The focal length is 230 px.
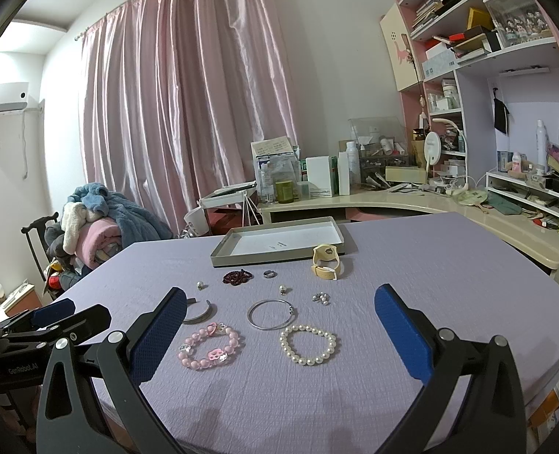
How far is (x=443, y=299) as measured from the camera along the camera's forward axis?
10.41 inches

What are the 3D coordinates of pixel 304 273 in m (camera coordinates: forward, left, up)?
(0.420, -0.047, -0.088)

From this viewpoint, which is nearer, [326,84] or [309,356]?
[309,356]

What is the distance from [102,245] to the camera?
2.950 feet

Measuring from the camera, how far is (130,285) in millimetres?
449

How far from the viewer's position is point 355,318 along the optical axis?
0.284 meters

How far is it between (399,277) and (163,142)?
139.0cm

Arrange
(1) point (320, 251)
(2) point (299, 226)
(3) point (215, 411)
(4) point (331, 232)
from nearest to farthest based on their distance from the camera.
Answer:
1. (3) point (215, 411)
2. (1) point (320, 251)
3. (4) point (331, 232)
4. (2) point (299, 226)

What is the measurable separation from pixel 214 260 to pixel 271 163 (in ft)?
2.108

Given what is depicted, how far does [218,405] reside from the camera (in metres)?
0.180

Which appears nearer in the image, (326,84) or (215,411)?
(215,411)

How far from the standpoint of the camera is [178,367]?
0.232m

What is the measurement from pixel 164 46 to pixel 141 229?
120.0cm

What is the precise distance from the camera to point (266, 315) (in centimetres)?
32.1

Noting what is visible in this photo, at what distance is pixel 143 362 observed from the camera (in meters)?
0.062

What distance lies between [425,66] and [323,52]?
24.49 inches

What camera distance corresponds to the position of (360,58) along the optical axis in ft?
3.467

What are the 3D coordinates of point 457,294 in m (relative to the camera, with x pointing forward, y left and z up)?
(0.261, -0.278, -0.108)

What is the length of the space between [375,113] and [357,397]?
4.611 ft

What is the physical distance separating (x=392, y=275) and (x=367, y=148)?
948 mm

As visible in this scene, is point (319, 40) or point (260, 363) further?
point (319, 40)

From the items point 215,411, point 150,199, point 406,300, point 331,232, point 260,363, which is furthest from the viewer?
point 150,199

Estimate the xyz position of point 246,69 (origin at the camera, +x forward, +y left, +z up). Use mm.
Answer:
(1096, 197, 935)
